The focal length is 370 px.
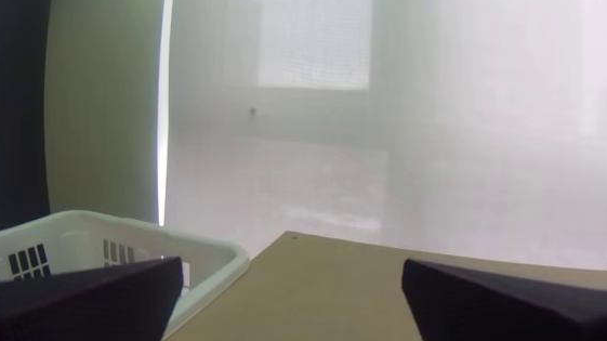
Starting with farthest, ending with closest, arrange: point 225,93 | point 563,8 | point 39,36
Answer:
point 39,36, point 225,93, point 563,8

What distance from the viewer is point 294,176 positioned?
0.73 meters

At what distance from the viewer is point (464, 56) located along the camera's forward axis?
1.966 feet

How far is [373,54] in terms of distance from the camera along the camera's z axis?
0.65m

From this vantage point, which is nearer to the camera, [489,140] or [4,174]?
[489,140]

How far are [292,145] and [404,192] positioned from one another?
0.23 m

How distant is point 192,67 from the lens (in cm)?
77.4

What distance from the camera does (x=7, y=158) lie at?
840mm

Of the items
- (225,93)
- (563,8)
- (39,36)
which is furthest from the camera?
(39,36)

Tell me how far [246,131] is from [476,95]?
0.45 m

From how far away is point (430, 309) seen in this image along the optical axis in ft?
0.29

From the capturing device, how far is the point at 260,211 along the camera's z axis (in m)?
0.77

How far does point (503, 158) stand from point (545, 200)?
11.8 centimetres

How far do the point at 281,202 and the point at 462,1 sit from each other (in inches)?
20.67

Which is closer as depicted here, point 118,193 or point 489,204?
point 489,204

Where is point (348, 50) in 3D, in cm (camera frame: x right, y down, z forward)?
(8.5, -22.2, 66.2)

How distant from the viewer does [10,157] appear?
852 mm

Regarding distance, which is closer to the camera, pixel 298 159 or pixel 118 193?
pixel 298 159

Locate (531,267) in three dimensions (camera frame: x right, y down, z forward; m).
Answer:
(0.311, 0.131, 0.427)

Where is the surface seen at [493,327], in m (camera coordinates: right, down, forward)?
(0.038, 0.031, 0.063)

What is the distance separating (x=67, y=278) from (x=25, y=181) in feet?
3.86

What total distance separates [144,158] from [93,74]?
0.979 feet

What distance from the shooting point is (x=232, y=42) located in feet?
2.41
